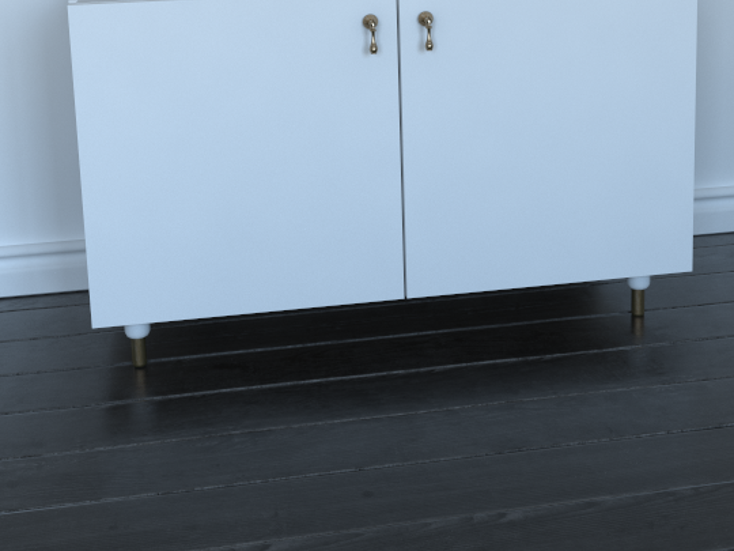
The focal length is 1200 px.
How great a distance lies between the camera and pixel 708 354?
2.39m

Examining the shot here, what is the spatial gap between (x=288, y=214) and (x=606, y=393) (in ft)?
2.21

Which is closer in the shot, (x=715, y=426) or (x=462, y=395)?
(x=715, y=426)

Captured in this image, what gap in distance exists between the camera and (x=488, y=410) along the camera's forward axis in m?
2.21

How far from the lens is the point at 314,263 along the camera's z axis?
2.34 metres

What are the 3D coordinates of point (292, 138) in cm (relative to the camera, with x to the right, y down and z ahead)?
(-14, -26, 225)

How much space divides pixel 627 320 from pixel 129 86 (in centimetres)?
114

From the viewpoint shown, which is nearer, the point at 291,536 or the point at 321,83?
the point at 291,536

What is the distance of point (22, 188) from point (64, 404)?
67 centimetres

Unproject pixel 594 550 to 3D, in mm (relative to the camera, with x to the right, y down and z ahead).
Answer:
(325, 384, 1792)

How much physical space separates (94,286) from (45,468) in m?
0.36

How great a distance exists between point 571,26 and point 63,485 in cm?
122

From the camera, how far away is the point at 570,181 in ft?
7.77

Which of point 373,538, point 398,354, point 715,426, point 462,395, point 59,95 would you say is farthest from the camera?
point 59,95

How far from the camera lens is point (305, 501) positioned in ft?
6.39

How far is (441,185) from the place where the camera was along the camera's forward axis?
233cm

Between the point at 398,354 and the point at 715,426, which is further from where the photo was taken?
the point at 398,354

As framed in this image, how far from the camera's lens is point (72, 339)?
2576 millimetres

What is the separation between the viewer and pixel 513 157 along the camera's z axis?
2330mm

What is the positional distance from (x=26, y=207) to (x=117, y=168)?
647 millimetres

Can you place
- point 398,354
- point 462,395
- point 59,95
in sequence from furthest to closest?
point 59,95
point 398,354
point 462,395

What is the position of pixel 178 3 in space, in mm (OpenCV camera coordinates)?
(-342, -489, 2127)

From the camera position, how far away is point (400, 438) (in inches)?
83.5
